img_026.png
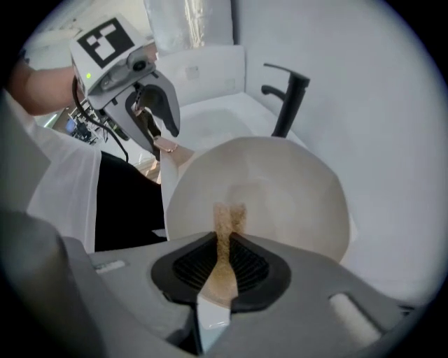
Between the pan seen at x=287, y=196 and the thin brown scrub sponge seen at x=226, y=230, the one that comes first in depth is the thin brown scrub sponge.
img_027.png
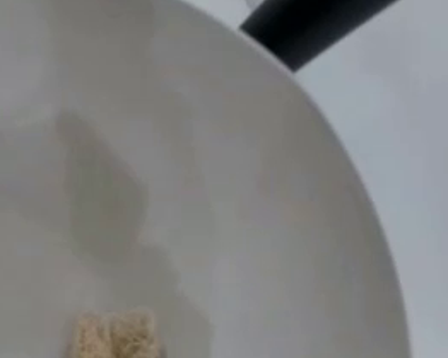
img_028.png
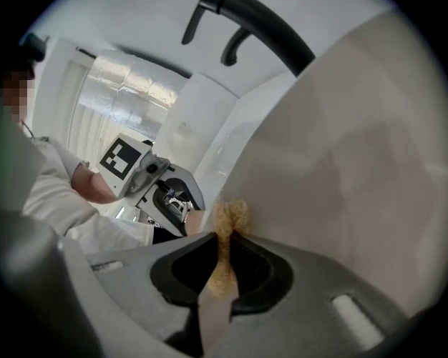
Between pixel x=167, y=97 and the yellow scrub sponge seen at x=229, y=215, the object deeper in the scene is pixel x=167, y=97.
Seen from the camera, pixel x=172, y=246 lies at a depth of 6.8 cm.
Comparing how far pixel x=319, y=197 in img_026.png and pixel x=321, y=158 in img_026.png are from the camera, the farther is pixel x=321, y=158 in img_026.png.
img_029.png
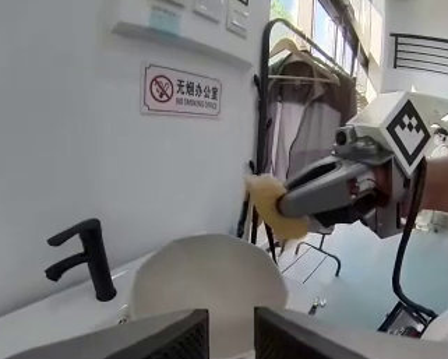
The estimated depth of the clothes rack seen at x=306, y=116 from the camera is 83.8 cm.
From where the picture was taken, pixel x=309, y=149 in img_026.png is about 26.2 cm away.
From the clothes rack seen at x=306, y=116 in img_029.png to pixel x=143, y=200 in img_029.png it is 71.2 cm.
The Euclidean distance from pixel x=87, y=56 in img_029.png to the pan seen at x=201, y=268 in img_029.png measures 54.0 cm.
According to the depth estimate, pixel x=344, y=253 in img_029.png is 179.2 cm from the camera.
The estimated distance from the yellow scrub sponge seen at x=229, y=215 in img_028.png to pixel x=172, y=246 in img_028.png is 6.3 cm.
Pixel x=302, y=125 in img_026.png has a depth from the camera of 25.8 cm.
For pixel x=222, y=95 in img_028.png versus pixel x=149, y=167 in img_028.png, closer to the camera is pixel x=149, y=167 in img_028.png.
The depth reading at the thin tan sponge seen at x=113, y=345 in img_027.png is 8.9 cm.
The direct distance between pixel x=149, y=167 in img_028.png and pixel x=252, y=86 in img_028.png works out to 38.8 cm.
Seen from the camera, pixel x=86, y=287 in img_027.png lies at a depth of 9.0 cm.
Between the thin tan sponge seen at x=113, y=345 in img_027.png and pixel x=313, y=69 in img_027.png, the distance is 23.3 cm.
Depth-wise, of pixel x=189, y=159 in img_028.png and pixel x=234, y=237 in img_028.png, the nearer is pixel x=234, y=237 in img_028.png.
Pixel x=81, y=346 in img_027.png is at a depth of 8.1 cm.
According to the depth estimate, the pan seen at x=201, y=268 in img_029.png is 49.6 cm from the camera.
